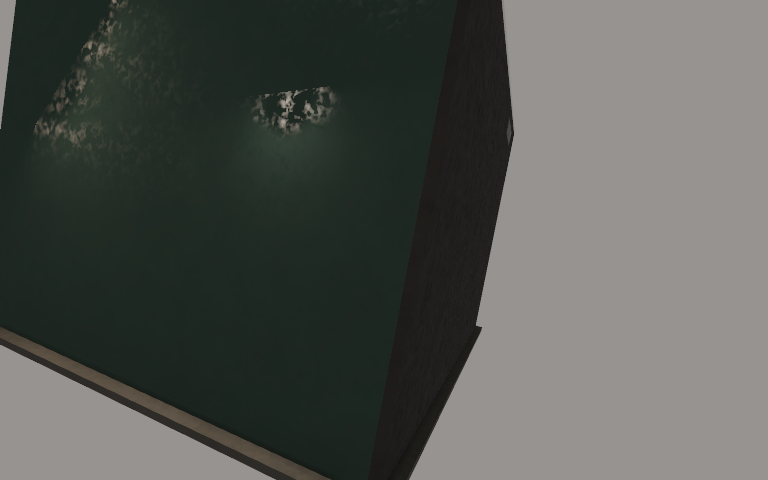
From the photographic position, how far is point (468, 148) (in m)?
2.384

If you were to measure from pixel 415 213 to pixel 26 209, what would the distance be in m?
3.022

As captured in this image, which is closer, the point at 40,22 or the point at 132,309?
the point at 132,309

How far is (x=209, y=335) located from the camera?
7.357ft

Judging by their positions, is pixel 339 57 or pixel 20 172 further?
pixel 20 172

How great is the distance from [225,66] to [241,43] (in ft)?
0.529

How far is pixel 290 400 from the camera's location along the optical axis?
2047 millimetres

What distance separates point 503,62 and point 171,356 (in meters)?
3.235

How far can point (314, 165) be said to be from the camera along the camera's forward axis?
2.005 meters

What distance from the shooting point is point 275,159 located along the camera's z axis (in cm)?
209.0

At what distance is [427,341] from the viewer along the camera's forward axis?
2.343 meters

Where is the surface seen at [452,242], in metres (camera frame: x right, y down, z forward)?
(0.449, 0.016, 2.495)

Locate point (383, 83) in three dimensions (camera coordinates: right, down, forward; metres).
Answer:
(-0.002, -0.771, 1.874)

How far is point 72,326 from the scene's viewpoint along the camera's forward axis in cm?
266.7

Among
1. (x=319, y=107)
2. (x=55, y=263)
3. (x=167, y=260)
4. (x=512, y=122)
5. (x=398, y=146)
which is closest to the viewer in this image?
(x=398, y=146)

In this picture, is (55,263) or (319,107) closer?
(319,107)

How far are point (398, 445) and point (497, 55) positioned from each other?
2661 mm

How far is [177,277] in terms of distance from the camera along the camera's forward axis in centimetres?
233.2

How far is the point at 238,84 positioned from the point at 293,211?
32.51 inches

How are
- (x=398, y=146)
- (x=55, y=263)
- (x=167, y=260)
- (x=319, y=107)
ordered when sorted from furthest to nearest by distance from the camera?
(x=55, y=263) → (x=167, y=260) → (x=319, y=107) → (x=398, y=146)

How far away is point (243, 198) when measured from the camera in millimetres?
2163

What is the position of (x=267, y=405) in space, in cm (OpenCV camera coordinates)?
(-64.2, 91.2, 209.8)

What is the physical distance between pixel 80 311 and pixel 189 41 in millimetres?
1963
